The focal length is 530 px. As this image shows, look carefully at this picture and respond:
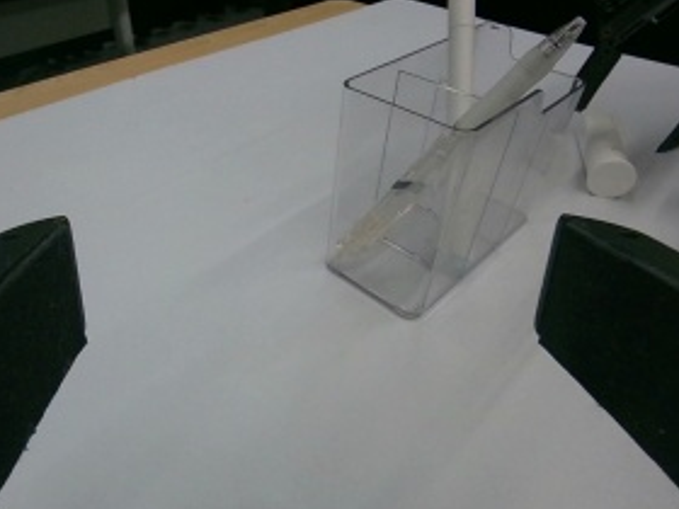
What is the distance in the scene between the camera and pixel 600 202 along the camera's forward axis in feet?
1.19

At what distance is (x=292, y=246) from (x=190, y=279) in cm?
6.2

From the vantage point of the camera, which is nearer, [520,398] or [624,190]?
[520,398]

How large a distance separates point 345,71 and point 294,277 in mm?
291

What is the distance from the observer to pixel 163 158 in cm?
36.2

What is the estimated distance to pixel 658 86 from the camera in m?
0.52

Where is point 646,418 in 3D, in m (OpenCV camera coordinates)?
(0.045, 0.024, 0.083)

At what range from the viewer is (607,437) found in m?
0.23

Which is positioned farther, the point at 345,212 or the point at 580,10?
the point at 580,10

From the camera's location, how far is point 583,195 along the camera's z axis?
367 millimetres

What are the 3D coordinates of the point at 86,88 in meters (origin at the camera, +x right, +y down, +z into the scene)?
(-0.240, -0.158, 0.475)

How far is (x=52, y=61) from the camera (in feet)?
6.57

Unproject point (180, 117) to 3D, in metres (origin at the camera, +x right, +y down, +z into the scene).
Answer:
(-0.127, -0.110, 0.410)

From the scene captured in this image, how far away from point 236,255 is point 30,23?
5.729 feet

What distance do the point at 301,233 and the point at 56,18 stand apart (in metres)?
1.77

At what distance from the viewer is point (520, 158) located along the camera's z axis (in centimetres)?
26.2

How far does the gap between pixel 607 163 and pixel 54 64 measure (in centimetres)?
224.2

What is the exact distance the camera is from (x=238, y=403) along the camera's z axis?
21.8 cm

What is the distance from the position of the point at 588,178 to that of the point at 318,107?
20.6 centimetres

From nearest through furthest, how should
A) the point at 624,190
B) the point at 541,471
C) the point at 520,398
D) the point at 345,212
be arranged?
the point at 541,471 < the point at 520,398 < the point at 345,212 < the point at 624,190

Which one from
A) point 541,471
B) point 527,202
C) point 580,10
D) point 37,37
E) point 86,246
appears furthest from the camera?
point 37,37

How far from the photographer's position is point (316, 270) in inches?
11.29

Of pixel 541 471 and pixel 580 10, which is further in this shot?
pixel 580 10
